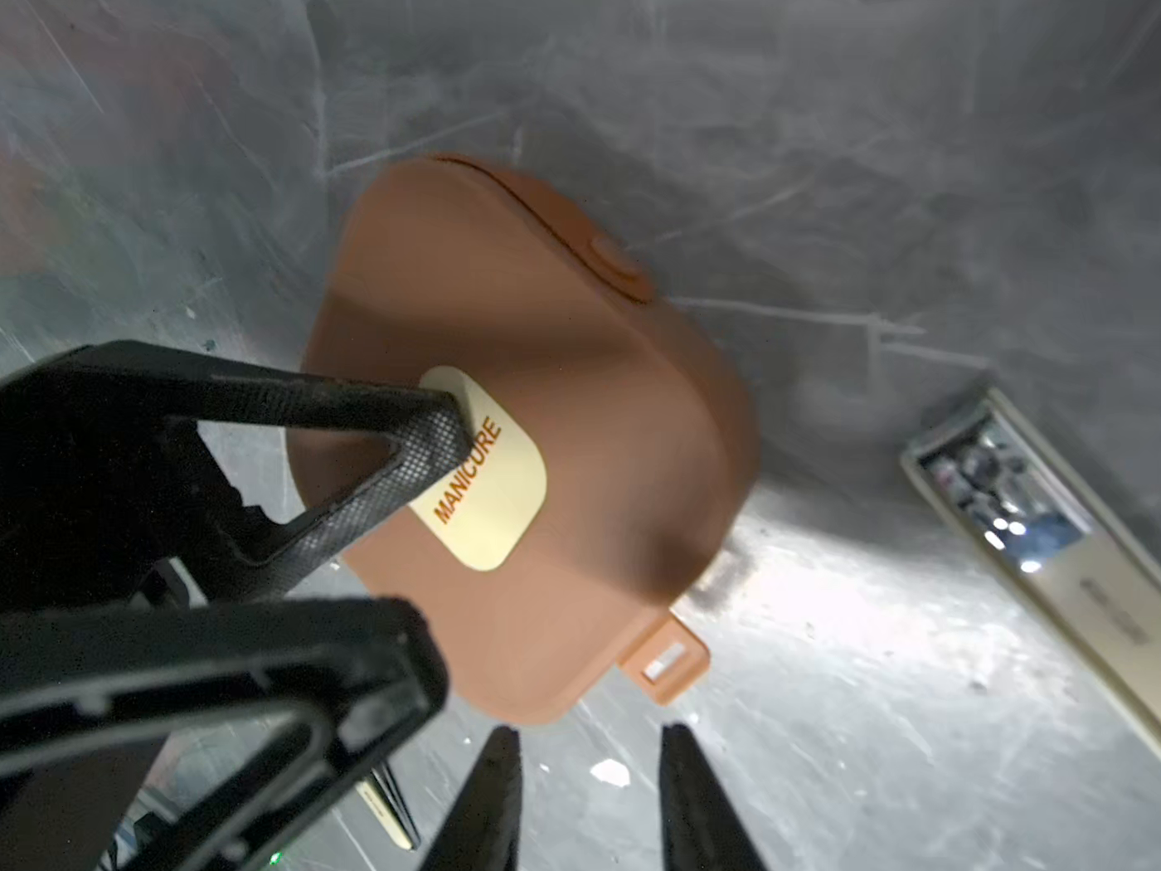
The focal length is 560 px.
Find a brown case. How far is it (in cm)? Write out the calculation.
Pixel: (554, 367)
Edge pixels: (344, 233), (708, 667)
Apparent size = √((708 − 344)² + (667 − 233)²) = 566 px
True size ≈ 12.0 cm
Distance from the camera = focal length × true size / apparent size = 560 × 12.0 / 566 = 11.9 cm
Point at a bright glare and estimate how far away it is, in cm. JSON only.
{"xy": [829, 610], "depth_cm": 12.3}
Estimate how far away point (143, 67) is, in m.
0.18
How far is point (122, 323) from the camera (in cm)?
23.0
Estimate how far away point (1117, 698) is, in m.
0.10
